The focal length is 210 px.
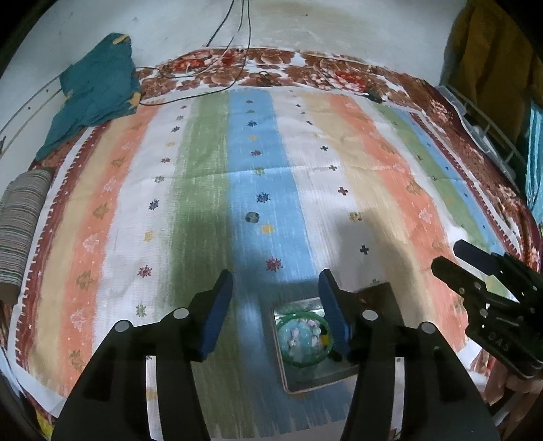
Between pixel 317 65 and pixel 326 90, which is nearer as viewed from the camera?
pixel 326 90

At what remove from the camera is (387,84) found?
2.267 feet

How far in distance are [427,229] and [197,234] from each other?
16.47 inches

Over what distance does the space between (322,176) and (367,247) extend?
0.15 metres

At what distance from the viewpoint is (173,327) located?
0.204 feet

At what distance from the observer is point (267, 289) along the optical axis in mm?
258

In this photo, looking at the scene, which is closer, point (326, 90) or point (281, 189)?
point (281, 189)

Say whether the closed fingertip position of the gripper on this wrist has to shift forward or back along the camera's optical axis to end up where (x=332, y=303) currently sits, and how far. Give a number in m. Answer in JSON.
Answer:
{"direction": "back", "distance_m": 0.039}

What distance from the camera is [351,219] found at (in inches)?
12.85

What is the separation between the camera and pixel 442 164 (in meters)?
0.49

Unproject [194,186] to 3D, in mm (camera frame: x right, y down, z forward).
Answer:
(-138, -65, 337)

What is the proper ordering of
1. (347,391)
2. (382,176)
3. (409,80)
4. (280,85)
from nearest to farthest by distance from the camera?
(347,391), (382,176), (280,85), (409,80)

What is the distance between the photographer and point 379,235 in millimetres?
315

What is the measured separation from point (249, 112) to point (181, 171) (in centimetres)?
25.3

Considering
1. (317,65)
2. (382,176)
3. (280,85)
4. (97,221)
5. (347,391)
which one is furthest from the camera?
(317,65)

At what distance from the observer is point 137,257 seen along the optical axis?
25.5 cm

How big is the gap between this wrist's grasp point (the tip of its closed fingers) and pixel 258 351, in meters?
0.14

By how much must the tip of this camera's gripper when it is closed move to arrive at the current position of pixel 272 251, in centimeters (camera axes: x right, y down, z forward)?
(-0.3, 0.4, 15.9)

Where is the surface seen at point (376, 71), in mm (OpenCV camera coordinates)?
(500, -754, 733)

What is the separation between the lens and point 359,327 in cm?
7.0

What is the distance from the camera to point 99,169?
1.123ft

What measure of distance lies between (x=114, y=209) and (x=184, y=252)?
178mm

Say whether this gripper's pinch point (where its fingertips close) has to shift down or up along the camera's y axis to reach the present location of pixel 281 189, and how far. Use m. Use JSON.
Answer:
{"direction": "up", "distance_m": 0.093}

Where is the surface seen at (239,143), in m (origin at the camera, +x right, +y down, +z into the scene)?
(-0.075, -0.168, 0.409)

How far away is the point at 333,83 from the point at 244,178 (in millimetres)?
612

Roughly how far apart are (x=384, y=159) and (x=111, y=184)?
0.60m
